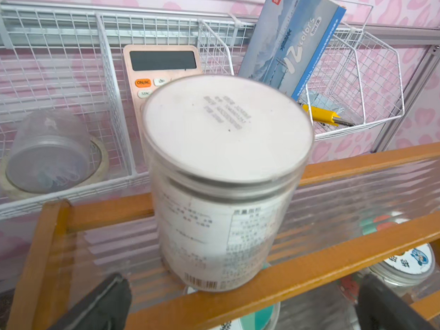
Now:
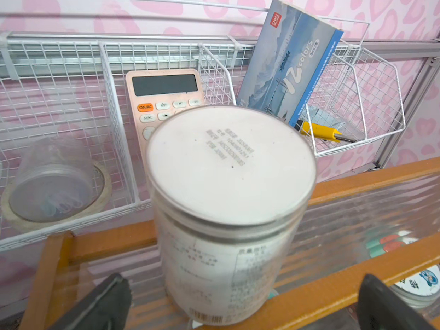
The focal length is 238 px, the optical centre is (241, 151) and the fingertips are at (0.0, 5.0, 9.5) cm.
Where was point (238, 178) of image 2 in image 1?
[235, 140]
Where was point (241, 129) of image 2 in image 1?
[239, 97]
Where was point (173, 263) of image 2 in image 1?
[168, 227]
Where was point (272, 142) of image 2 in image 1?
[270, 110]
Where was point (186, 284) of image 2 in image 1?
[182, 248]
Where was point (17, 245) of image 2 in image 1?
[14, 214]
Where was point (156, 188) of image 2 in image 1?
[152, 145]
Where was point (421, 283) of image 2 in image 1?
[412, 262]
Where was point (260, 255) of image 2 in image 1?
[255, 218]
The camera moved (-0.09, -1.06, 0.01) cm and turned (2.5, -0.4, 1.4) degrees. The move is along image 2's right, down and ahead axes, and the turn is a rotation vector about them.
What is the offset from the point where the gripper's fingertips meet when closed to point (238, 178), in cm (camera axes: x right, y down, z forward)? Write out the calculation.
In image 1: (235, 140)
Lens distortion: small, but non-square pixels can throw off triangulation
Depth by eye ~ 10.3 cm
Right of the camera = (x - centre x) * depth / focal length = (238 - 241) * 10.3 / 238 = -0.1 cm
Down from the camera = (y - centre y) * depth / focal length = (178 - 151) * 10.3 / 238 = 1.2 cm
Offset = (right, down, depth) - fingertips = (-0.1, 1.2, 10.3) - (0.0, 5.0, 9.5) = (-0.1, -3.8, 0.8) cm
Would the fingertips close on that exact spot? no
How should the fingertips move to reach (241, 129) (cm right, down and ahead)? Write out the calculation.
In image 1: (239, 97)
Lens distortion: small, but non-square pixels can throw off triangulation
Depth by eye ~ 13.1 cm
Right of the camera = (x - centre x) * depth / focal length = (241 - 241) * 13.1 / 238 = 0.0 cm
Down from the camera = (y - centre y) * depth / focal length = (129 - 151) * 13.1 / 238 = -1.2 cm
Offset = (right, down, depth) - fingertips = (0.0, -1.2, 13.1) - (0.0, 5.0, 9.5) = (0.0, -6.2, 3.6) cm
Would the fingertips close on that exact spot? no
